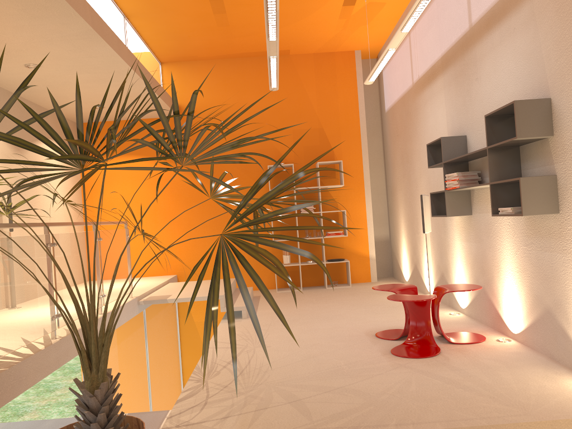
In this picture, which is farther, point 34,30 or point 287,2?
point 287,2

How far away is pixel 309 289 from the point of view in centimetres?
784

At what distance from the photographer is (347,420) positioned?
9.09 feet

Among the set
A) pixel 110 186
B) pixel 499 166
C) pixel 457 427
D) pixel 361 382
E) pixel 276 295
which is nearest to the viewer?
pixel 457 427

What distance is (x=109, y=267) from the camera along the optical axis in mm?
5072

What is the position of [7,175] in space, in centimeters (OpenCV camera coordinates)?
(-332, -47, 591)

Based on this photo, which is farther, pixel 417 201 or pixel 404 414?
pixel 417 201

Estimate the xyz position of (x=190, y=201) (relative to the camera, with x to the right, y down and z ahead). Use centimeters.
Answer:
(-158, -22, 816)

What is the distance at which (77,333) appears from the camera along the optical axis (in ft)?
9.11

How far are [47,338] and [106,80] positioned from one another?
3.32m

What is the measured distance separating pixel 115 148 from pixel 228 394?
6.94 ft

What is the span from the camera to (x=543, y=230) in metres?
3.59

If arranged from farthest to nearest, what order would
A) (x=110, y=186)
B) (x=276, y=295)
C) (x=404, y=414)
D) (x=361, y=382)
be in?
(x=110, y=186), (x=276, y=295), (x=361, y=382), (x=404, y=414)

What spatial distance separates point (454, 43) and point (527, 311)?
9.02 feet

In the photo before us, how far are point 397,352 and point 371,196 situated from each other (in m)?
4.95

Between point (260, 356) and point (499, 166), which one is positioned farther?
point (260, 356)

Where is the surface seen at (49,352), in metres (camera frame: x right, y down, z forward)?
(-1.71, 1.00, 3.60)

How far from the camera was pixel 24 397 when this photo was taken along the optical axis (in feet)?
10.8

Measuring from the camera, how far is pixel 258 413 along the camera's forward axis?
296 cm

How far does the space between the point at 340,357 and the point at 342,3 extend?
178 inches

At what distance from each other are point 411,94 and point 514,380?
4.37 metres

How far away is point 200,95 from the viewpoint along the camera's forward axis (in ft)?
26.8

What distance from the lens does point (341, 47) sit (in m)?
8.01
